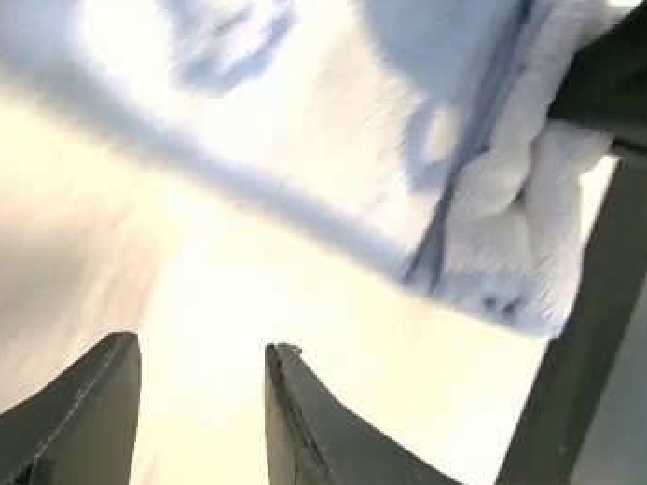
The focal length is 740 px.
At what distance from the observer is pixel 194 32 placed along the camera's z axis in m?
0.17

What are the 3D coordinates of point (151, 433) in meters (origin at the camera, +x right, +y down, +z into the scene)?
(-0.047, 0.053, 0.196)

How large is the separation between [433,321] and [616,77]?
0.375 ft

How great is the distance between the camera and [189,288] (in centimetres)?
19.5

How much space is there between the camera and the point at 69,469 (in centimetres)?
8.6

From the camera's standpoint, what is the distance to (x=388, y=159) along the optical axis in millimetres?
250

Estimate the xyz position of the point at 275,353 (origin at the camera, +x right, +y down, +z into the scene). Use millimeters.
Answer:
(-9, 20, 133)

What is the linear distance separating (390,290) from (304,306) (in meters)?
0.05

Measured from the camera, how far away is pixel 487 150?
0.27 metres

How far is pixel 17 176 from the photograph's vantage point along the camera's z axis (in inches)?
5.78

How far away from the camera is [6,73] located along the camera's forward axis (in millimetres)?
139

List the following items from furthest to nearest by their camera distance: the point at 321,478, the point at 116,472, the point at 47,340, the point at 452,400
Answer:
1. the point at 452,400
2. the point at 47,340
3. the point at 116,472
4. the point at 321,478

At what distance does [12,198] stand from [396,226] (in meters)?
0.14

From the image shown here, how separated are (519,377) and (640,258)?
0.17m

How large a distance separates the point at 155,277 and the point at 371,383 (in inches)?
4.99

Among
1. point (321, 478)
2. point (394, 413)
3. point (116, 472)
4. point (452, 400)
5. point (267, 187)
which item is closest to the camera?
point (321, 478)

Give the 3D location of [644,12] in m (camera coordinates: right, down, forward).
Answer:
(0.102, -0.074, 0.254)

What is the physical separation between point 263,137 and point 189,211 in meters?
0.03

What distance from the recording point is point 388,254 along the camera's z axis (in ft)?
0.87

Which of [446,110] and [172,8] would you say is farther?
[446,110]

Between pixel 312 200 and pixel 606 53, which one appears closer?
pixel 312 200

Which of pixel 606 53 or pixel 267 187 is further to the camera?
pixel 606 53

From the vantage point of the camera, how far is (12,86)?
0.463ft
